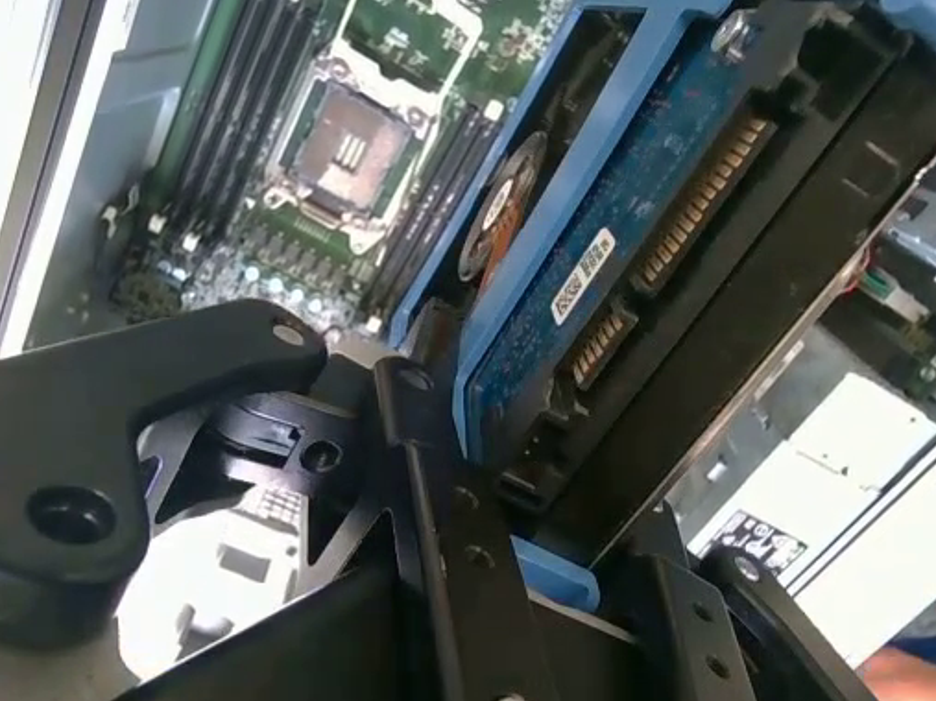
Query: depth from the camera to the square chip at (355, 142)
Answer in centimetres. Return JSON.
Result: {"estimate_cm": 41.6}
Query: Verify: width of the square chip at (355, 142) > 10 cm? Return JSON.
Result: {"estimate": false}
